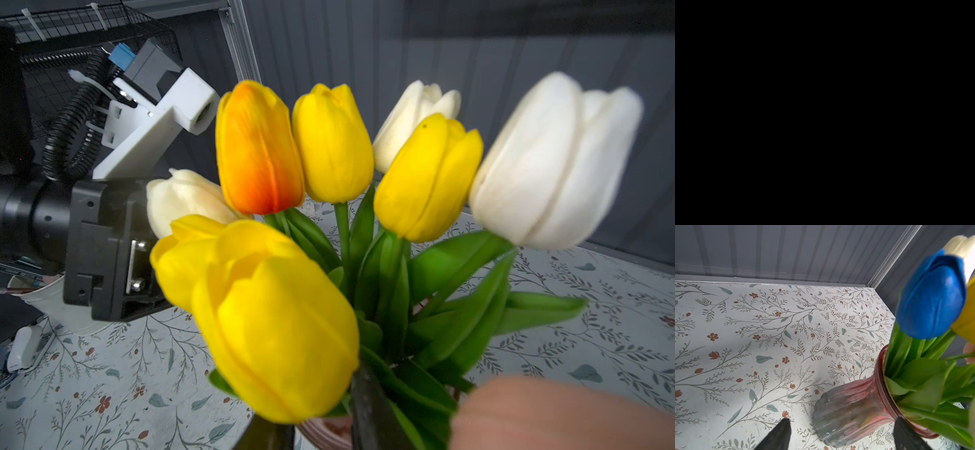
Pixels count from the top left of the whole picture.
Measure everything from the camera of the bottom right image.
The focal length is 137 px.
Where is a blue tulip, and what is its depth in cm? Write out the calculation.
Location: (931, 297)
Opposite edges: (907, 283), (961, 310)
Size in the image = √((961 − 907)² + (310 − 283)²) = 60 px
True size ≈ 3.0 cm
Depth = focal length × true size / size in the image = 137 × 3.0 / 60 = 6.8 cm
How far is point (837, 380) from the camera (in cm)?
35.9
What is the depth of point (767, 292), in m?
0.389
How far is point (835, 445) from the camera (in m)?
0.252
